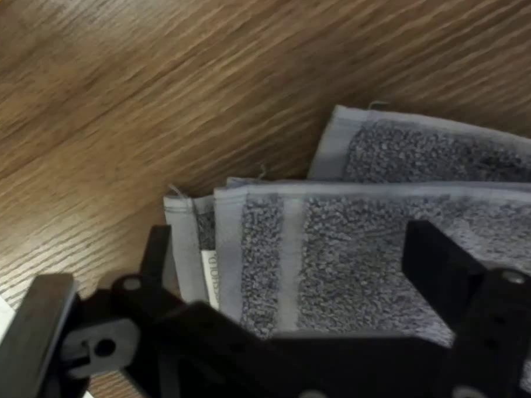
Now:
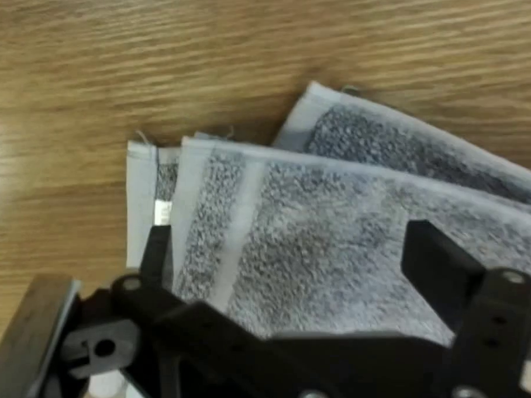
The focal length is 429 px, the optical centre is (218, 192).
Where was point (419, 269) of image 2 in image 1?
on the gripper
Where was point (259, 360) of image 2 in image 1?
on the gripper
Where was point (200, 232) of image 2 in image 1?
moved
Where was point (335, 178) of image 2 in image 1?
moved
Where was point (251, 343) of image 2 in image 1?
on the gripper
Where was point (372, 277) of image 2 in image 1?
out of view
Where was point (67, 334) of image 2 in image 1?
on the gripper
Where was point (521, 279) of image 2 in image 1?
on the gripper
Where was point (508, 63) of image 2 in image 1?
out of view
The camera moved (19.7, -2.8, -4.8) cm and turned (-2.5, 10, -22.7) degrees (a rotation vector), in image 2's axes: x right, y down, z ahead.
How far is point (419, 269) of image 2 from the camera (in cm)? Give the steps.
Same point in image 1: it moves with the camera, so can't triangulate
Depth by eye: about 15.0 cm
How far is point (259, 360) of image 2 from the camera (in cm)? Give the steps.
Same point in image 1: it moves with the camera, so can't triangulate
Depth by eye: about 7.8 cm
